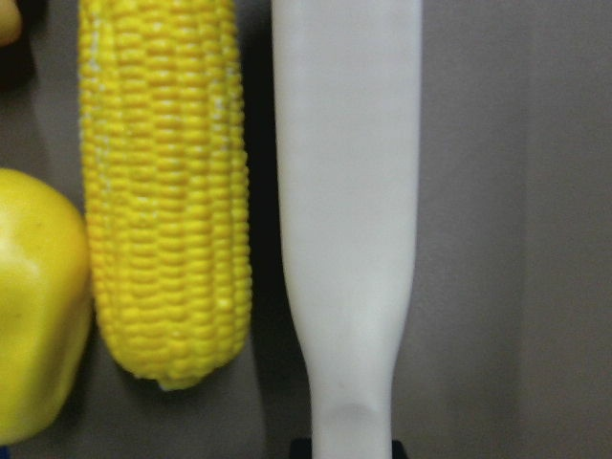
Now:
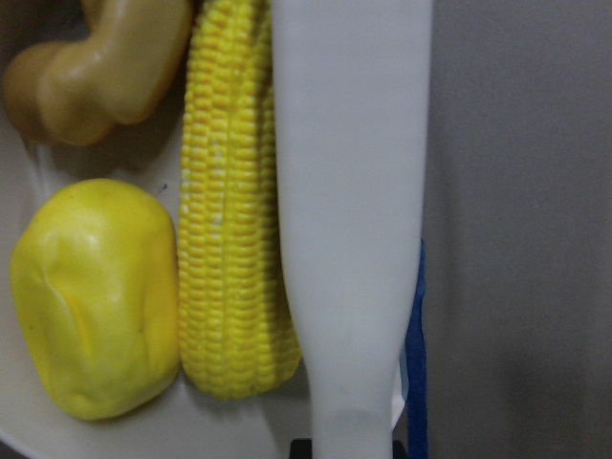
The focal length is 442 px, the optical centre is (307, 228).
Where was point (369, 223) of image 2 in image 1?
moved
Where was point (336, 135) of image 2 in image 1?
moved
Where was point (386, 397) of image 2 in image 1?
moved
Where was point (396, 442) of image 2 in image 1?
on the gripper
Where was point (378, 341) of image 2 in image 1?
moved
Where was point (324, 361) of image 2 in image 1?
moved
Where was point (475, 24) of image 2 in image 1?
out of view
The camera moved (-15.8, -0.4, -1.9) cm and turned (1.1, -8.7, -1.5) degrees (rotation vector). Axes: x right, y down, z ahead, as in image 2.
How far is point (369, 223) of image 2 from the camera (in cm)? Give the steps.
Match in image 1: it moved, so can't triangulate
Depth ≈ 10.9 cm
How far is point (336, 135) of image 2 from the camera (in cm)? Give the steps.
Match in image 1: it moved, so can't triangulate
Depth ≈ 10.5 cm
